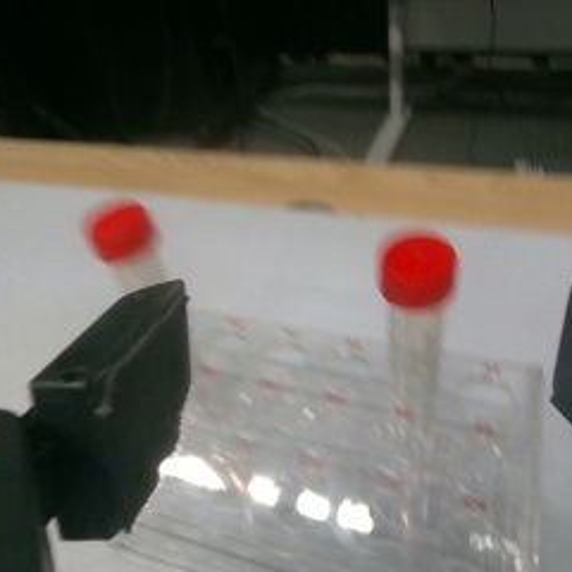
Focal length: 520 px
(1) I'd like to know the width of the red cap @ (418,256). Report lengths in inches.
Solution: 0.7 inches
